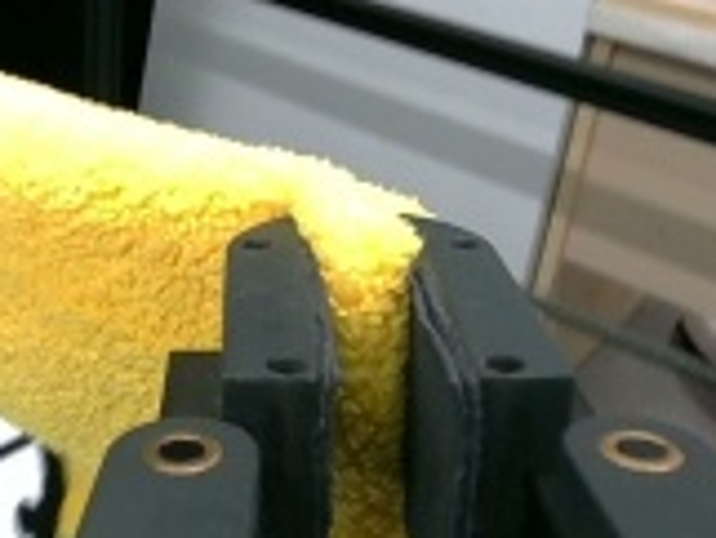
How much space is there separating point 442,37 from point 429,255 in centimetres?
111.4

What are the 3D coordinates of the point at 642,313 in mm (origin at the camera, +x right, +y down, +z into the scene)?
(576, 89, 2048)

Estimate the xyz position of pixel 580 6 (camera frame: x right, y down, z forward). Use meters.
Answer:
(0.302, -0.362, 1.351)

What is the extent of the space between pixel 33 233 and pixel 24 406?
2.8 cm

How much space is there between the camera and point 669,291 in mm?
1470

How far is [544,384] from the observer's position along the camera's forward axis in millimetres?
76

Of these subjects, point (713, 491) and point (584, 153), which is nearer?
point (713, 491)

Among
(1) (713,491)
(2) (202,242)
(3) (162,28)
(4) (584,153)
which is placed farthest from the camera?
(3) (162,28)

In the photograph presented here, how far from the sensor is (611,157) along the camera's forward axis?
145.5 centimetres

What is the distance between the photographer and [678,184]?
141.0cm

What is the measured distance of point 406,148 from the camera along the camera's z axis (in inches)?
63.68

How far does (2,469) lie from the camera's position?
53.8 centimetres

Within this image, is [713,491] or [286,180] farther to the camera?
[286,180]

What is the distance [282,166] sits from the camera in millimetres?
122

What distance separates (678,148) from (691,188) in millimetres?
60

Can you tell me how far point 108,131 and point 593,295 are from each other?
1.708m

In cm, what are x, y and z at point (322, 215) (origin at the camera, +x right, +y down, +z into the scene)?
(-0.4, -0.6, 11.0)

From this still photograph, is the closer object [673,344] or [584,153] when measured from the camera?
[584,153]

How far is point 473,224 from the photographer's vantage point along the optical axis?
1.587 metres

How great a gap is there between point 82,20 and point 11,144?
1.491 metres

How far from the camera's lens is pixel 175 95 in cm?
189.6

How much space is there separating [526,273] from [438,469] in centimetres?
149.6

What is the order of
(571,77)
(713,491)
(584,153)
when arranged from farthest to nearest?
(584,153) > (571,77) > (713,491)
